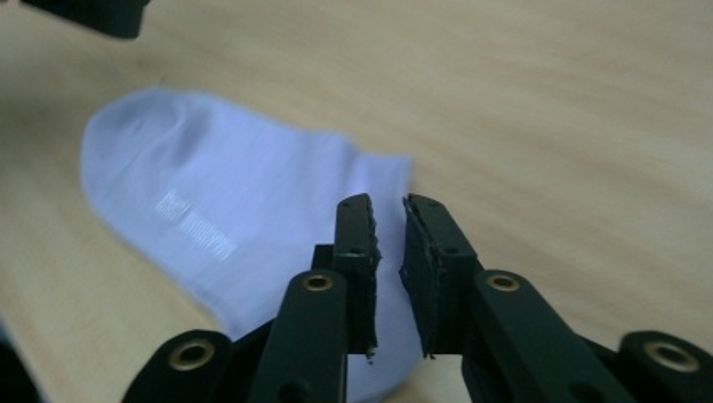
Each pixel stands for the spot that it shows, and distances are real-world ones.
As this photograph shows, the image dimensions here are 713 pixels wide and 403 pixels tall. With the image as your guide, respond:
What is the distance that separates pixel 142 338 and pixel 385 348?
0.095m

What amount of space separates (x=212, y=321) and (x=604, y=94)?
191 mm

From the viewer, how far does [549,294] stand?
0.414ft

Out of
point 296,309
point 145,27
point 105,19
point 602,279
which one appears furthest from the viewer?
point 145,27

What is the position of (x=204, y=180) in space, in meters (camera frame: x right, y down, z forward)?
(-0.068, -0.009, 0.163)

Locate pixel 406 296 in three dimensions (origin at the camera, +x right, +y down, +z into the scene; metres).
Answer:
(0.015, 0.029, 0.110)

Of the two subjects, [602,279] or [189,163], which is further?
[189,163]

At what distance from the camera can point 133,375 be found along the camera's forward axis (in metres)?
0.128

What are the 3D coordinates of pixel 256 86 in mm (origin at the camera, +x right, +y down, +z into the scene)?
(-54, -62, 197)

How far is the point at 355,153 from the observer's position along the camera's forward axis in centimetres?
16.3

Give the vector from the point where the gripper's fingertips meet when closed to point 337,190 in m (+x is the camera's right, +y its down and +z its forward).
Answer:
(-0.016, -0.011, 0.031)

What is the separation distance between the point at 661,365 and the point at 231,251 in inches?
4.80

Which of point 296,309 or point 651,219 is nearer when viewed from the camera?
point 296,309

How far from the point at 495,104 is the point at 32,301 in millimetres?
217

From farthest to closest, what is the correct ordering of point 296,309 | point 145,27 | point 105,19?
point 145,27, point 105,19, point 296,309

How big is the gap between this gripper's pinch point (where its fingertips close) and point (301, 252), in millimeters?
33

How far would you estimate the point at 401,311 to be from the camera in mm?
107

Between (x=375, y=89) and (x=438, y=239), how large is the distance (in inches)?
4.90

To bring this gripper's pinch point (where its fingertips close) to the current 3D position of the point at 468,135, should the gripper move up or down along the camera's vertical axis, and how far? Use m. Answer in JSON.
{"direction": "up", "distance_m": 0.036}

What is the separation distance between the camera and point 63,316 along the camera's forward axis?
14.3cm

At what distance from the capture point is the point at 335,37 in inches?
8.31

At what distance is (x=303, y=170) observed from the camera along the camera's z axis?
0.154m

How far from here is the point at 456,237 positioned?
81 millimetres

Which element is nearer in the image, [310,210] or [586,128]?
[310,210]

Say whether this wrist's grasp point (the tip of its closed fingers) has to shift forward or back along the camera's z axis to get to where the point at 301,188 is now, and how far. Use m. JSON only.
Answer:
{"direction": "forward", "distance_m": 0.036}

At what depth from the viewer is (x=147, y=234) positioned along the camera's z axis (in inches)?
6.14

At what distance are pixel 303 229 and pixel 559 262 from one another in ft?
0.307
